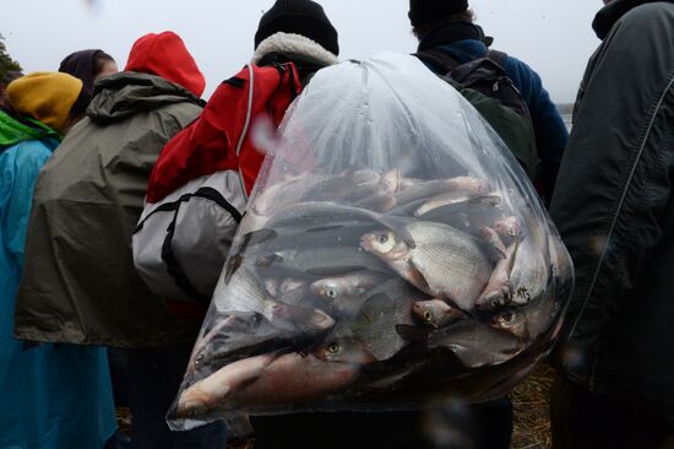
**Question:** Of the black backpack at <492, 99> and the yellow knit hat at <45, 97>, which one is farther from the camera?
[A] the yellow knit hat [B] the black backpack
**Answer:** [A] the yellow knit hat

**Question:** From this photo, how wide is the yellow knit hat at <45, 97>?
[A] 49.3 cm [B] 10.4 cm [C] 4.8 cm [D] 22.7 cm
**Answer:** [D] 22.7 cm

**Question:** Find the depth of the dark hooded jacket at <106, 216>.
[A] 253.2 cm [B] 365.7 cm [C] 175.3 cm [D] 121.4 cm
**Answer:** [A] 253.2 cm

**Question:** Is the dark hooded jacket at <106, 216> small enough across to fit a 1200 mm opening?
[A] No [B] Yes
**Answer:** [B] Yes

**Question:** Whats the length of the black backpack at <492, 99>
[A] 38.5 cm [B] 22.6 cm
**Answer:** [A] 38.5 cm

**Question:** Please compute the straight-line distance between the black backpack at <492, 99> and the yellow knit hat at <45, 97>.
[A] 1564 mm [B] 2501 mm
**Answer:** [A] 1564 mm

